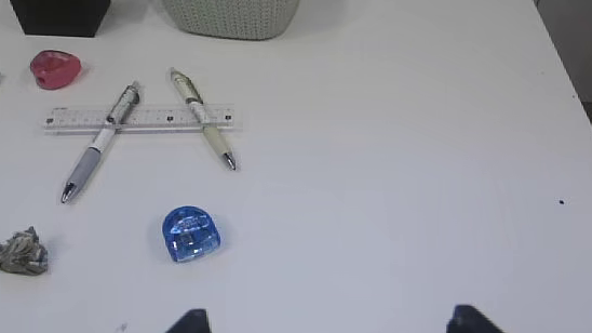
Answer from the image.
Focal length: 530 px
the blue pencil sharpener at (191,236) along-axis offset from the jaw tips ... 0.242 metres.
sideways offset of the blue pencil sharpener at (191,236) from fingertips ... Left 0.092 metres.
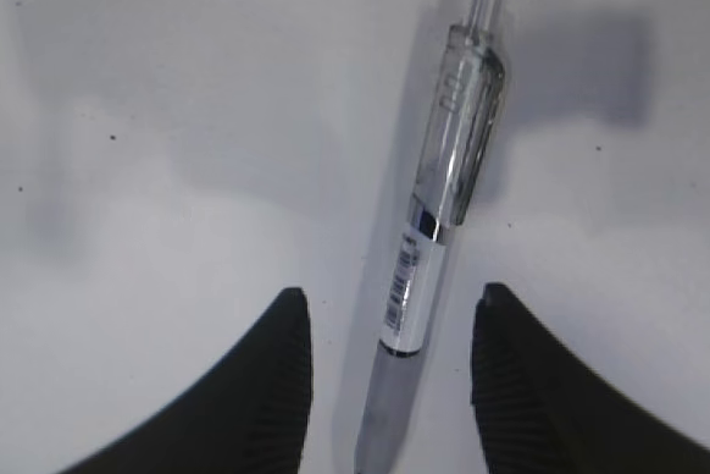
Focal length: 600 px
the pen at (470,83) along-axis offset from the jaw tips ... 0.037 metres.
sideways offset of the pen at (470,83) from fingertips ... Right 0.020 metres.
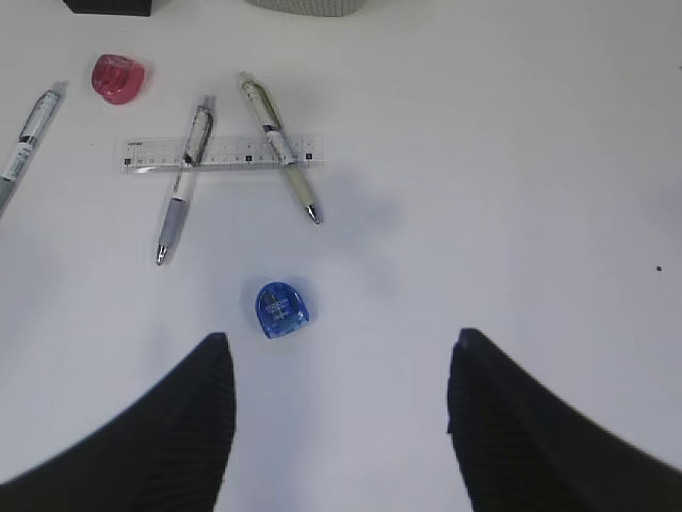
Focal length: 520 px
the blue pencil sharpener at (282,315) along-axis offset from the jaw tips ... 0.239 metres.
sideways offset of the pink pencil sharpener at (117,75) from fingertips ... Left 0.177 metres.
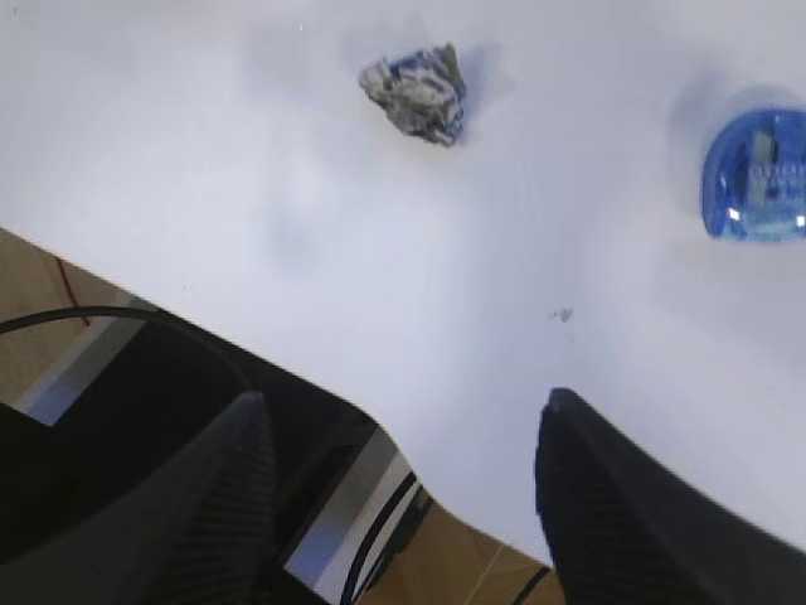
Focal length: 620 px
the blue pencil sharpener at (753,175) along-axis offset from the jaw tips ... 0.083 metres.
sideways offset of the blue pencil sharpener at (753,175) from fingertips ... Right 0.110 metres.
